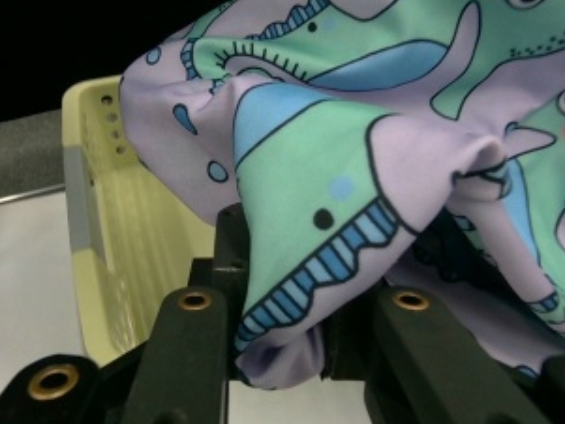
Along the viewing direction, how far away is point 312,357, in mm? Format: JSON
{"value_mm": 83}
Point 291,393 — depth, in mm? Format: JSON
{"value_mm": 235}
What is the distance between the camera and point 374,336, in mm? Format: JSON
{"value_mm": 76}
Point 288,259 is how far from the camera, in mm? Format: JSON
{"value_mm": 71}
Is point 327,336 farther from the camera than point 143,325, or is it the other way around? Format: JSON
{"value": "point 143,325"}
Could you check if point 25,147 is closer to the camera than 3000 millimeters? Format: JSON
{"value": true}
